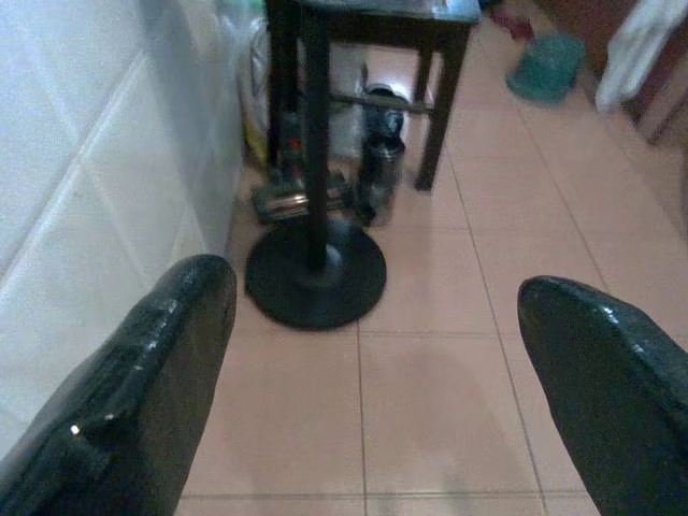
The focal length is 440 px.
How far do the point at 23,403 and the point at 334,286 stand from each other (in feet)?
1.975

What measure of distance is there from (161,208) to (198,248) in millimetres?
191

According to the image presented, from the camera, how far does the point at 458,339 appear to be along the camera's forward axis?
2.790ft

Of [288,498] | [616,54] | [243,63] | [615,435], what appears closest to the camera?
[615,435]

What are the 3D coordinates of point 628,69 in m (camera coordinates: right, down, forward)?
(0.829, -0.557, 1.285)

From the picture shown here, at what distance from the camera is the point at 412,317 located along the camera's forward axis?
0.870m

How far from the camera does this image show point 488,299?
0.905 metres

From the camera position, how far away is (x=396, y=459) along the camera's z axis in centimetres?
71.9

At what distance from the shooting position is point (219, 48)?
78.1cm

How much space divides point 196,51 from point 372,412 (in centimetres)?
64.5

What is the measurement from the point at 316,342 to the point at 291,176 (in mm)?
386

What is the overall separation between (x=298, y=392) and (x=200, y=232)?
0.326 meters

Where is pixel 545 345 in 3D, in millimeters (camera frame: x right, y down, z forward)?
(41, 18, 90)

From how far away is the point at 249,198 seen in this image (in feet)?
3.331

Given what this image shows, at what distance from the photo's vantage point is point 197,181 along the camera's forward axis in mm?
690

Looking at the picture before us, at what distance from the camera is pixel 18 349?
30.1 cm

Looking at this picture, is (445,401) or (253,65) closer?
(445,401)

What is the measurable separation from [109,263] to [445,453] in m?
0.596

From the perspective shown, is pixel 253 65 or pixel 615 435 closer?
pixel 615 435

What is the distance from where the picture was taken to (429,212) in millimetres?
1037

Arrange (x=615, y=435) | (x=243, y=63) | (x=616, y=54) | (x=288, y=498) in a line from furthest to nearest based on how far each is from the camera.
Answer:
(x=616, y=54)
(x=243, y=63)
(x=288, y=498)
(x=615, y=435)

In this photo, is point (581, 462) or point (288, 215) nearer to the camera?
point (581, 462)

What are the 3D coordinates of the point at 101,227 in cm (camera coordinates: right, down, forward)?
(-22.7, -2.8, 39.9)
